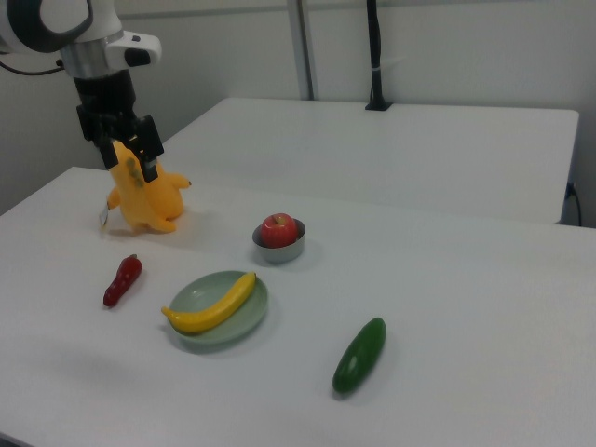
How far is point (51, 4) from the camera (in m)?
0.637
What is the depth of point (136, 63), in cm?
76.2
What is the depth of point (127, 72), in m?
0.794
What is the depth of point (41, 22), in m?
0.632
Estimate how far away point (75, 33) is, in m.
0.681
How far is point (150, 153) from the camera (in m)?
0.808
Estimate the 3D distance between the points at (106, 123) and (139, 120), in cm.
7.2
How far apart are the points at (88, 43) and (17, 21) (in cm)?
11.2
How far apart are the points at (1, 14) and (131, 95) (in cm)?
21.0
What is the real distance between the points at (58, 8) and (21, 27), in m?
0.047
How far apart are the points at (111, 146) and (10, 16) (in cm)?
29.4
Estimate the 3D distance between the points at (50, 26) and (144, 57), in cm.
13.9
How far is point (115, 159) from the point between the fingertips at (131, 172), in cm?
4.5
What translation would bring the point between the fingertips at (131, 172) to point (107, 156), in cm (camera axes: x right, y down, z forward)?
-4.0, -2.6, 0.7
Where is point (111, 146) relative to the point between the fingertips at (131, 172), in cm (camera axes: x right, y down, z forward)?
-3.5, -4.2, 0.8
